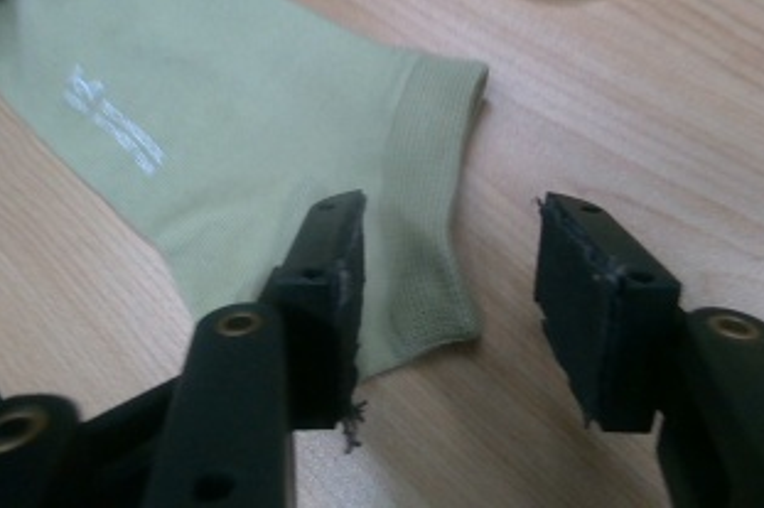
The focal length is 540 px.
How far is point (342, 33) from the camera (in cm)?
14.9
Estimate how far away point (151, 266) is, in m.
0.14
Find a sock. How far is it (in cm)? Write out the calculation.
Location: (224, 111)
Endpoints: (167, 262), (284, 0)
Apparent size = √((284 - 167)² + (262 - 0)²) = 287 px
Physical size ≈ 8.2 cm
Distance from the camera = focal length × physical size / apparent size = 540 × 8.2 / 287 = 15.4 cm
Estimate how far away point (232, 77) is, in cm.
14.7
